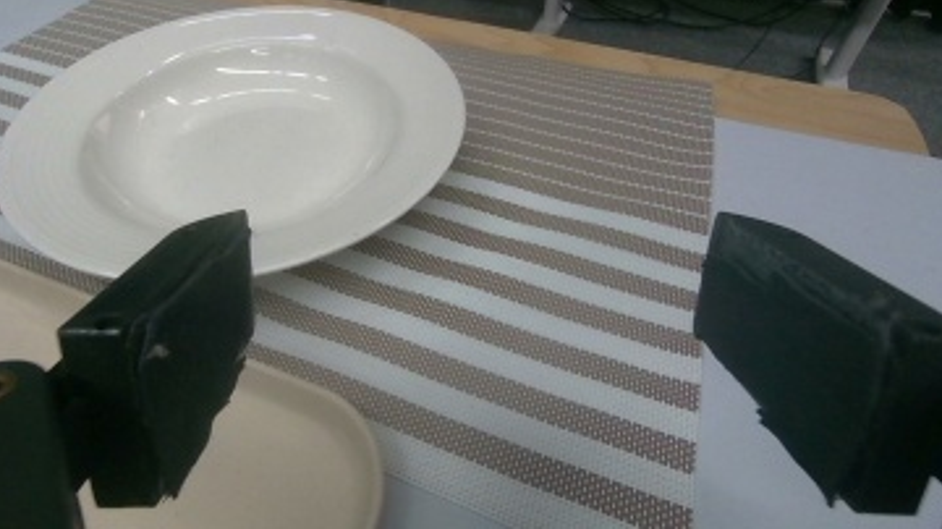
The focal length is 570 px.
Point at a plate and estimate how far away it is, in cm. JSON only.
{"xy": [278, 113], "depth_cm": 31.3}
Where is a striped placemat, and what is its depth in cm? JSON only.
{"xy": [493, 326], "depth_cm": 22.4}
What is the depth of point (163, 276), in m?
0.070
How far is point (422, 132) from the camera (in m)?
0.266
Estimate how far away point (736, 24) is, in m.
1.701
